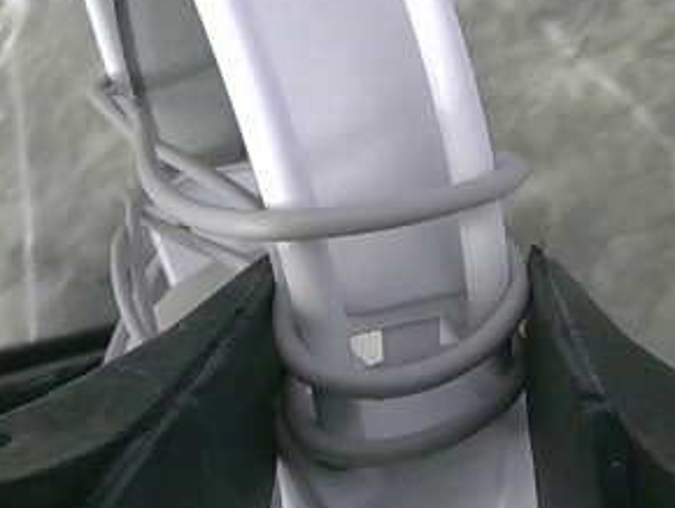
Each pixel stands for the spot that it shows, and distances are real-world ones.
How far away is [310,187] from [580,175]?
0.213m

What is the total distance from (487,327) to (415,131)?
0.030 metres

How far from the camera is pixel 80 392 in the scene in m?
0.094

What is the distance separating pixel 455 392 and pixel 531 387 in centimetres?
4.3

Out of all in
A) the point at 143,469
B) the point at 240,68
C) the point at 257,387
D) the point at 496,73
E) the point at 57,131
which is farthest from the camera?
the point at 57,131

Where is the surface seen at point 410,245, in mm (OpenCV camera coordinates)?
(11, -1, 132)

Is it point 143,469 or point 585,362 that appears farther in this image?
point 585,362

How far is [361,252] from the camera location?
0.427ft

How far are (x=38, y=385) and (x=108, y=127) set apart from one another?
128mm

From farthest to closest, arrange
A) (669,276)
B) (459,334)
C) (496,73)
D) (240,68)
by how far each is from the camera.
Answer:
(496,73), (669,276), (459,334), (240,68)

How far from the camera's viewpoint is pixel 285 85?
12.7cm

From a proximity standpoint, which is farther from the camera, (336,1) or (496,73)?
(496,73)

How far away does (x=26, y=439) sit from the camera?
83mm

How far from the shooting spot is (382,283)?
0.132m

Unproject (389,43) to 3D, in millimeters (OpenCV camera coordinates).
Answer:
(8, -30, 130)

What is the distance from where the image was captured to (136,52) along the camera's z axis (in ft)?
0.811

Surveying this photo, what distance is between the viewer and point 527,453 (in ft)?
0.244

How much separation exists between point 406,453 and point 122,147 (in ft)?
0.939

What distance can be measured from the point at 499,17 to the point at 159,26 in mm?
142

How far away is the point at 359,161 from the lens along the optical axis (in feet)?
0.418

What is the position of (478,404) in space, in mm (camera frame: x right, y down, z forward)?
(21, 22, 135)

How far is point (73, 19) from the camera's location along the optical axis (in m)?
0.402

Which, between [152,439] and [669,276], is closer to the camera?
[152,439]
